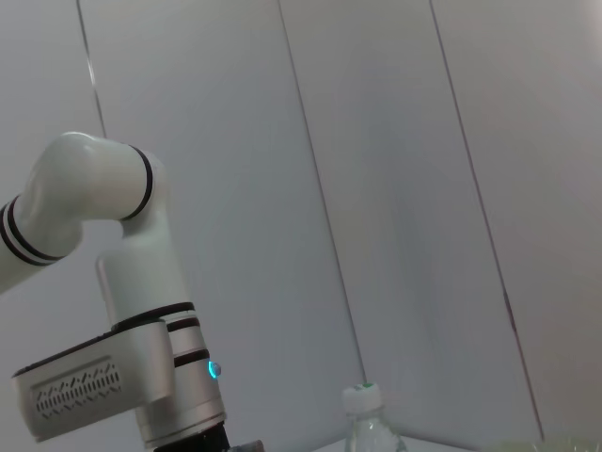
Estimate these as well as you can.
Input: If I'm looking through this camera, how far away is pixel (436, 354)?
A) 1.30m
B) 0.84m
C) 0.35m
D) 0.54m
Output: B
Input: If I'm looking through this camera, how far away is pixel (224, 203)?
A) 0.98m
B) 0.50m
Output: A
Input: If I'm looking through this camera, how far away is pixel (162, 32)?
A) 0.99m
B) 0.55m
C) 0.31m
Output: A
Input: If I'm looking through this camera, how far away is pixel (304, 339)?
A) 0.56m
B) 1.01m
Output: B
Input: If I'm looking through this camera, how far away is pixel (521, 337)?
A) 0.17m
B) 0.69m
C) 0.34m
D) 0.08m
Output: B
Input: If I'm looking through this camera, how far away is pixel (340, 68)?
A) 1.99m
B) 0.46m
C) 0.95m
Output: C
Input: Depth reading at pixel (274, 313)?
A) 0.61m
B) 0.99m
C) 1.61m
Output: B
